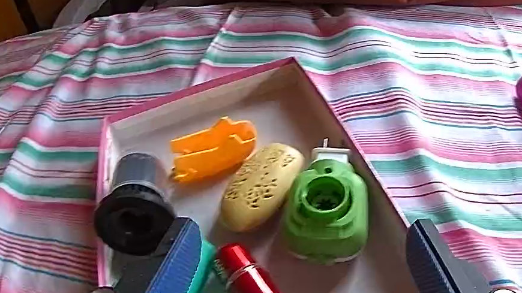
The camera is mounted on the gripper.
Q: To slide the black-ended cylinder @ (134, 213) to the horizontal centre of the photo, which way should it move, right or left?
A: right
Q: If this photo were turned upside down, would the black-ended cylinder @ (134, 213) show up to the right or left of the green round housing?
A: right
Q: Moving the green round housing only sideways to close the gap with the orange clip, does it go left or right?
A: left
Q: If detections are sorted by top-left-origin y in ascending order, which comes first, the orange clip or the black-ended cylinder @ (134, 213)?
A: the orange clip
